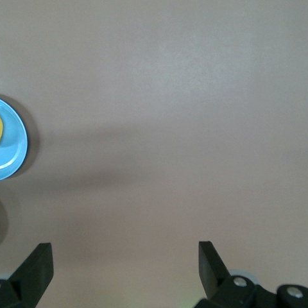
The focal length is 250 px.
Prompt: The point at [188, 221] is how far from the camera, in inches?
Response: About 24.1 inches.

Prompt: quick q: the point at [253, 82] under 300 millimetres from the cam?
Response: no

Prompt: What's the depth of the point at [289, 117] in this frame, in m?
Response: 0.569 metres.

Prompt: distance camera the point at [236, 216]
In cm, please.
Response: The depth is 61.4 centimetres.

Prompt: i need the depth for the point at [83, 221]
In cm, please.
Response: The depth is 60.3 centimetres.

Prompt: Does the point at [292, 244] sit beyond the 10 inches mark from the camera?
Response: yes

